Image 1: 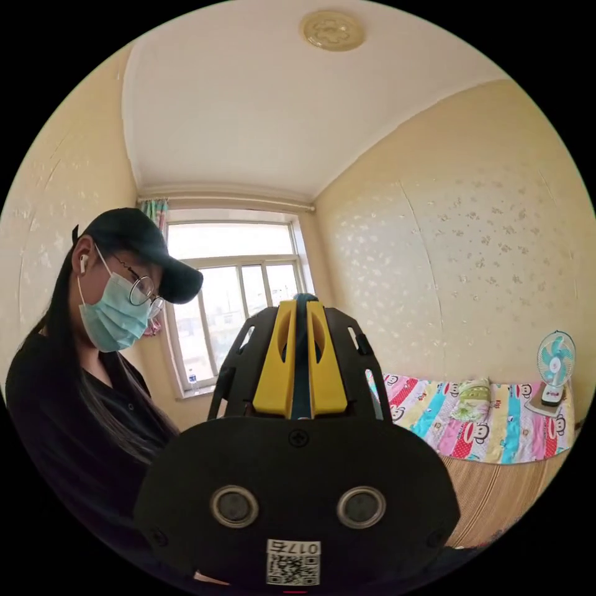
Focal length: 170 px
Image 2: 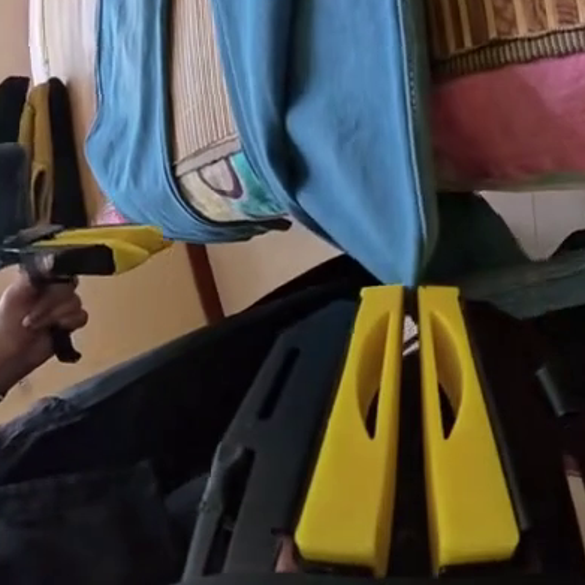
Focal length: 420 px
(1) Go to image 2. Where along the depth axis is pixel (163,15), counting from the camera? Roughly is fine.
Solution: 1 ft
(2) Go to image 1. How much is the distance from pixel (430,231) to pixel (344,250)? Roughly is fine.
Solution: 4 ft
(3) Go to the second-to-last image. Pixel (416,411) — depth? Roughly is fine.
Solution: 3 ft
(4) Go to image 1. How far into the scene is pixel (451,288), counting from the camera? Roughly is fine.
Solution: 4 ft
